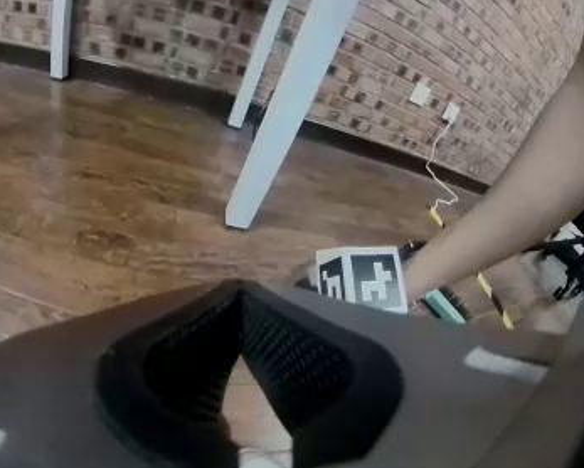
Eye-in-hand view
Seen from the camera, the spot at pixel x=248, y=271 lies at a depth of fifty-one centimetres.
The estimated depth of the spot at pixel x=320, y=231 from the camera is seventy centimetres.
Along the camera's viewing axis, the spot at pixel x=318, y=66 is thirty-four centimetres out.
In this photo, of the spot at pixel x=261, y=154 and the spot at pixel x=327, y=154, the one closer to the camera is the spot at pixel x=261, y=154.
